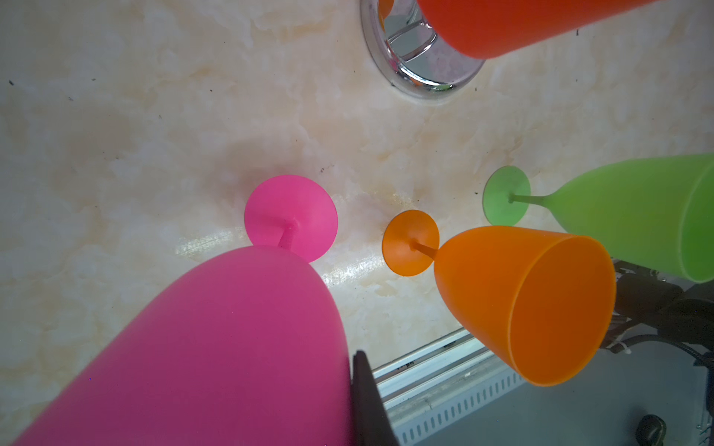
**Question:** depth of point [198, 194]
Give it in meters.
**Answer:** 0.229 meters

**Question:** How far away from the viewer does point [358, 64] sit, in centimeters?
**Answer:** 24.9 centimeters

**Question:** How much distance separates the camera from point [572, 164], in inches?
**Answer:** 13.6 inches

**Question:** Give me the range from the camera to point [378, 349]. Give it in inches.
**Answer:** 12.1 inches

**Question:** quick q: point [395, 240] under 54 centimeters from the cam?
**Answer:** yes

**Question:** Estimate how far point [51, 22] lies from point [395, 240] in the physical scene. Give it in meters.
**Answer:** 0.336 meters

